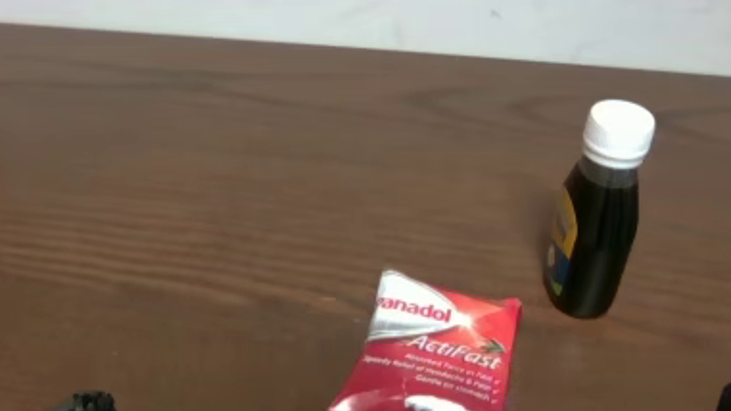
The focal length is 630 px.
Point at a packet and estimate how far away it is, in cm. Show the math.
Location: (417, 410)
Endpoints: (355, 364), (504, 398)
Span in pixels = √((504 - 355)² + (398 - 364)²) = 153 px
Real span ≈ 6.2 cm
Depth = focal length × real span / span in pixels = 630 × 6.2 / 153 = 25.5 cm
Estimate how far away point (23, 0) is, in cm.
62.0
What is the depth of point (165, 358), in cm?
30.3
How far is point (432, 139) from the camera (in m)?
0.478
